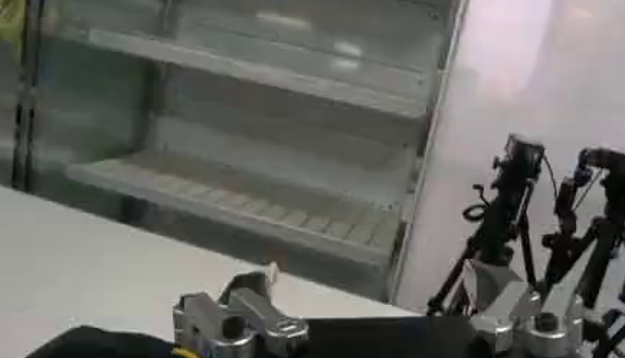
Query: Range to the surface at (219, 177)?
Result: Around 150.2cm
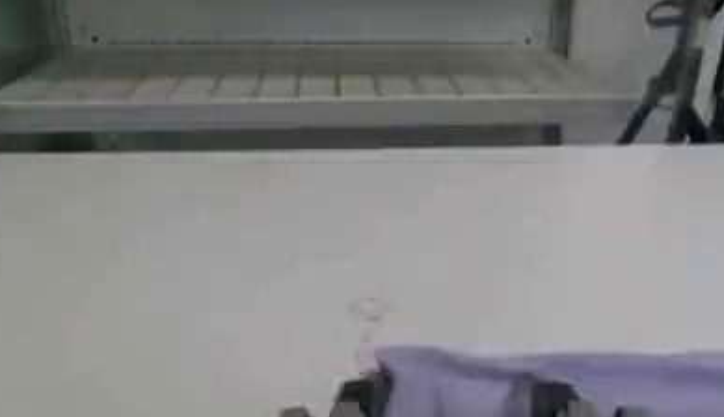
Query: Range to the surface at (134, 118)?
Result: Around 83.7cm
